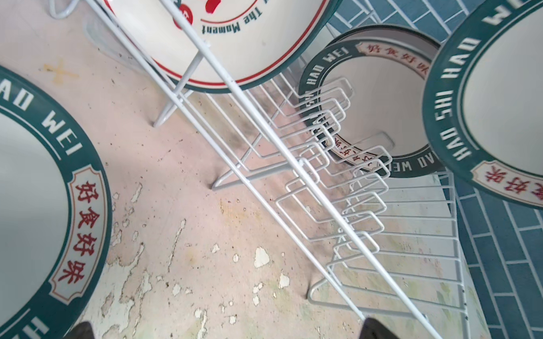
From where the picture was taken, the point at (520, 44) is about 22 cm away.
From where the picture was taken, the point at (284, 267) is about 29 cm away.
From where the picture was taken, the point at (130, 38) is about 22 cm away.
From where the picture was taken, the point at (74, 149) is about 16 cm away.
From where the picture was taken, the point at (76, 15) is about 21 cm away.
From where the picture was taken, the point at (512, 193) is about 26 cm away.
